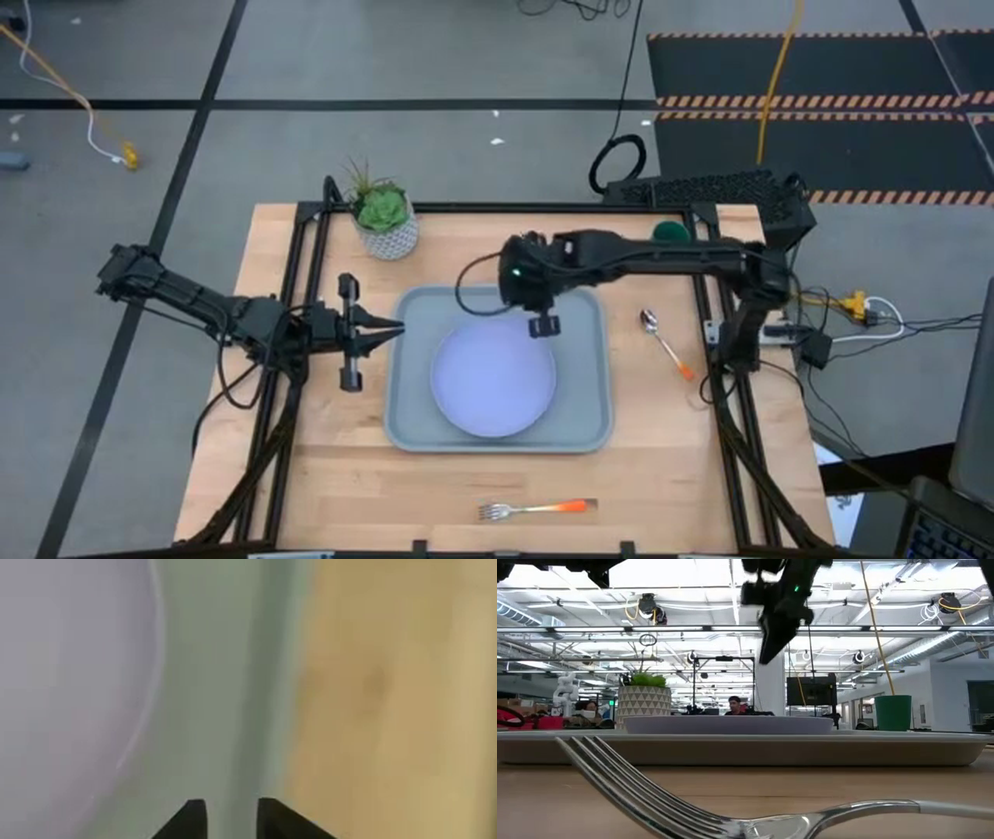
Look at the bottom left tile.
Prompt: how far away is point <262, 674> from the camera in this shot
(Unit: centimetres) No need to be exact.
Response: 28 centimetres

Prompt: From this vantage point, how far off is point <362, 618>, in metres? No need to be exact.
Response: 0.31 metres

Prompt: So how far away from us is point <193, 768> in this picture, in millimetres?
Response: 257 millimetres

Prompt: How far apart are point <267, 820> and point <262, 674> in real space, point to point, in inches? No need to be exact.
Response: 7 inches

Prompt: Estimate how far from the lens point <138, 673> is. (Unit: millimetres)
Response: 249 millimetres

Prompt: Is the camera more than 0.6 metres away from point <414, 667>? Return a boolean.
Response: False

